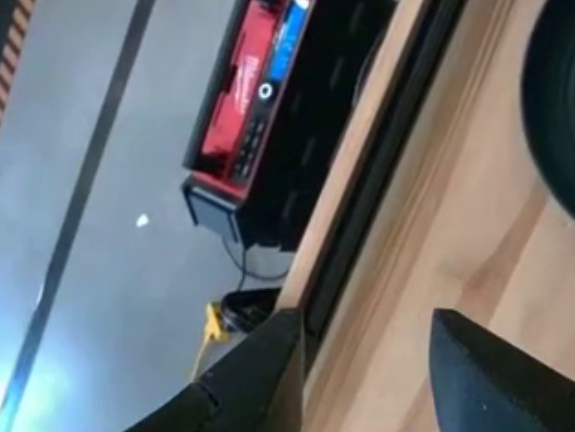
How much is the distance from the point at x=327, y=405 to the point at x=425, y=228, in centimeters? 13.9
How much is the distance from the point at x=362, y=250 to the point at x=296, y=15, in centimeters? 70.4
How much is the distance from the point at x=92, y=410 to the point at x=171, y=366, in centimeters? 36.1
distance camera the point at x=327, y=405
(Unit: centimeters) 40.5
distance camera the point at x=92, y=410
(Unit: centimeters) 181.5
From the camera, how far is the point at x=171, y=366, in centimeters? 165.1
What's the camera's distance to the point at x=362, y=250, in centimeters? 39.9
